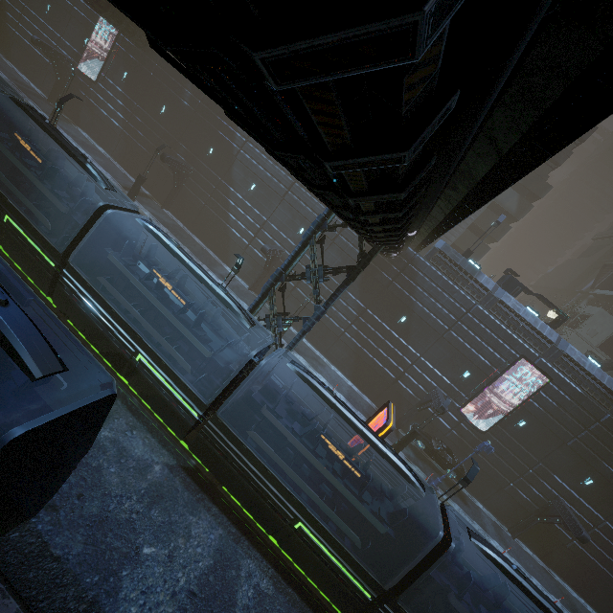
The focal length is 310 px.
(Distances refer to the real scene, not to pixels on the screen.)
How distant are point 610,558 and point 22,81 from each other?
68.4m

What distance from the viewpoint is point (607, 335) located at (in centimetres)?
3791

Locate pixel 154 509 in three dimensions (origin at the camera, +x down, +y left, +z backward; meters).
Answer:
(6.87, 5.15, -10.39)

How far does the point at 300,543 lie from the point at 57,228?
55.6 ft

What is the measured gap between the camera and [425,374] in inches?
1016

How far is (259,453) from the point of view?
11.8m

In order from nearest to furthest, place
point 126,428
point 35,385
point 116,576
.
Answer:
1. point 35,385
2. point 116,576
3. point 126,428

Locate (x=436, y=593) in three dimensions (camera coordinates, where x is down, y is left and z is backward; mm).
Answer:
(9783, -4426, -10453)

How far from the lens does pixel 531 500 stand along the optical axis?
24.7 m

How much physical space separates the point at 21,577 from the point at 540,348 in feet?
98.4

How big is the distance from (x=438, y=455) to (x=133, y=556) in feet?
71.2

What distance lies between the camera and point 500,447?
2467 cm

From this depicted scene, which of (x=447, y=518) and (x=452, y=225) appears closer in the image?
(x=452, y=225)

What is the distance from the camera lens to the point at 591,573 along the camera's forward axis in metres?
24.1

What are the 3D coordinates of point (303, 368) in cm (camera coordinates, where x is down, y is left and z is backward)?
(227, 12, -1128)

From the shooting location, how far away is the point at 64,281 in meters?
12.2

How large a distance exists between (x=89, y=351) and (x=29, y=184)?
961 cm

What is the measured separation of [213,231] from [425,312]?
823 inches

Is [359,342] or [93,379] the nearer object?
[93,379]

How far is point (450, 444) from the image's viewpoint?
2592 centimetres

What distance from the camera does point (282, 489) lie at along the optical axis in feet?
34.6

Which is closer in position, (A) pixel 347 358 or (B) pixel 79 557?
(B) pixel 79 557

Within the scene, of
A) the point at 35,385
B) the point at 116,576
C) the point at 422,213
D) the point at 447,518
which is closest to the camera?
the point at 35,385
